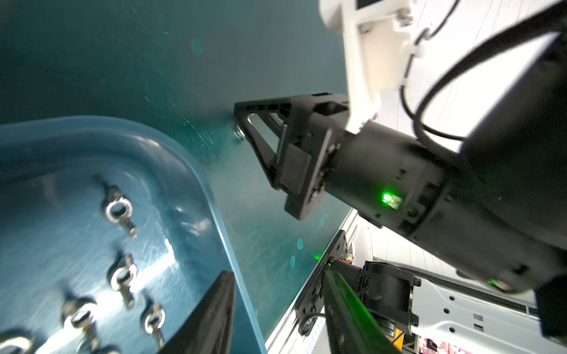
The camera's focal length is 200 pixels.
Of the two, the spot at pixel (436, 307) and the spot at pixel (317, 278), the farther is the spot at pixel (317, 278).
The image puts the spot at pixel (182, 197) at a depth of 13 cm.
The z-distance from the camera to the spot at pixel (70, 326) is 12 cm.
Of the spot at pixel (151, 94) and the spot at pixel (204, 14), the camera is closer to the spot at pixel (151, 94).
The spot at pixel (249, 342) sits 16 cm from the camera.
